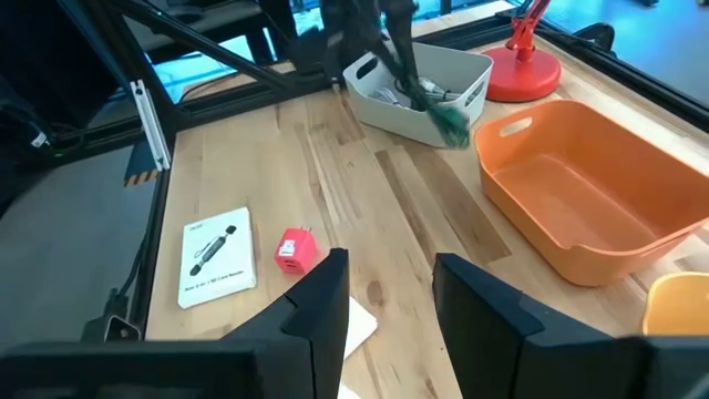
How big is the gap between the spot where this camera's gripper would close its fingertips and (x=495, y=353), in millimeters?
46

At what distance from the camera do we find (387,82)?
2.104 feet

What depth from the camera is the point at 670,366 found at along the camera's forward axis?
0.036 meters

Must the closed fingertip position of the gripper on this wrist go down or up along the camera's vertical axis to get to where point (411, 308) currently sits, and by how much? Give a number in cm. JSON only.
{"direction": "down", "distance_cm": 8.9}

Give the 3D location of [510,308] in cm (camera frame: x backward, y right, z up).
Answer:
(-6.8, 2.8, -2.0)

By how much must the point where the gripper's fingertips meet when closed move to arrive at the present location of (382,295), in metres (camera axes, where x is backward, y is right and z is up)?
(-0.266, 0.011, -0.079)

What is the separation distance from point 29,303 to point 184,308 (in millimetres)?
1666

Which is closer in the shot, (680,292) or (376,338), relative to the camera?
(680,292)

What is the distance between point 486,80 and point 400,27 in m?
0.214

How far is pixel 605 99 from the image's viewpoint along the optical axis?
0.544 metres

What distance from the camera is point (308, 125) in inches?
24.10

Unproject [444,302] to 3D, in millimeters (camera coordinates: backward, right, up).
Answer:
(-92, 21, -26)

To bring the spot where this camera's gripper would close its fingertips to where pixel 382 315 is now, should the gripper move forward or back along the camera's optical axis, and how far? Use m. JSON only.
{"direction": "forward", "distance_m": 0.250}

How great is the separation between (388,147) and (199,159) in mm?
313

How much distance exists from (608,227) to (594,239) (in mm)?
25

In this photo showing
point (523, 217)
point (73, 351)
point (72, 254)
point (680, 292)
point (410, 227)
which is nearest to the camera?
point (73, 351)

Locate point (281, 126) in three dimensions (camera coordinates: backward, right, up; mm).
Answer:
(-624, -139, 129)

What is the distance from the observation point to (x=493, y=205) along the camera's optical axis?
435 millimetres

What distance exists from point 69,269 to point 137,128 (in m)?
1.370

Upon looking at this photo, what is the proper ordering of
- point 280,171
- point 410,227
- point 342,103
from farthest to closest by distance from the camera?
point 342,103 → point 280,171 → point 410,227

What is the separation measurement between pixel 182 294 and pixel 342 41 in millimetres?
314

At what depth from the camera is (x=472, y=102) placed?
0.502m

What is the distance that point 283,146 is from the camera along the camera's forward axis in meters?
0.582

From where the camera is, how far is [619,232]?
1.246 feet

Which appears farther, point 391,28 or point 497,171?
point 497,171

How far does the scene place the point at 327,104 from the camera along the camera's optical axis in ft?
2.139
